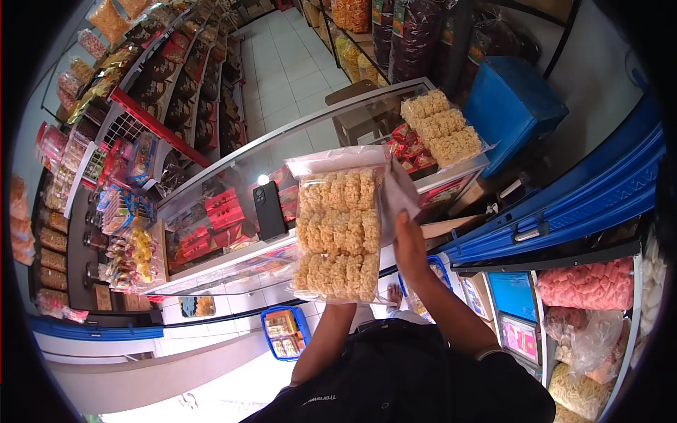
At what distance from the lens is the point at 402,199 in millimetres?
298

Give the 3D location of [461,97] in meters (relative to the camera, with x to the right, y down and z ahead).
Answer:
(0.520, -0.488, 0.739)

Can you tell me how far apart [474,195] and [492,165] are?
0.169 m

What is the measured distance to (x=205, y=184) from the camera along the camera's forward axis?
3.654 ft

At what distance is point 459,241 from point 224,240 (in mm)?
983

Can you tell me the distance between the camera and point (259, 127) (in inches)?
86.56

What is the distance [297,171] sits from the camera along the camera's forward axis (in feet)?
1.289

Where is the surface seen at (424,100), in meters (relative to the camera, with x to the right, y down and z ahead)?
(0.223, -0.296, 0.499)

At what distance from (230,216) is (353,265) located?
1.642ft

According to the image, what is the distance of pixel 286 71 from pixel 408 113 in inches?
107.44

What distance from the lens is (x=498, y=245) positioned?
69.9 cm

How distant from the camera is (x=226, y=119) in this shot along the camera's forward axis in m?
1.954

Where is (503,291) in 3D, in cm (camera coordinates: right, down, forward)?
(74.6, 37.4, 74.4)

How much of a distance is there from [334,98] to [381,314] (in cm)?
139.0

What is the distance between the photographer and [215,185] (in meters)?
1.189

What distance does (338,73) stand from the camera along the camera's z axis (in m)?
2.239

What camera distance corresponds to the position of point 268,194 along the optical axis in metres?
0.584

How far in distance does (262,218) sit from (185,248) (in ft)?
1.230
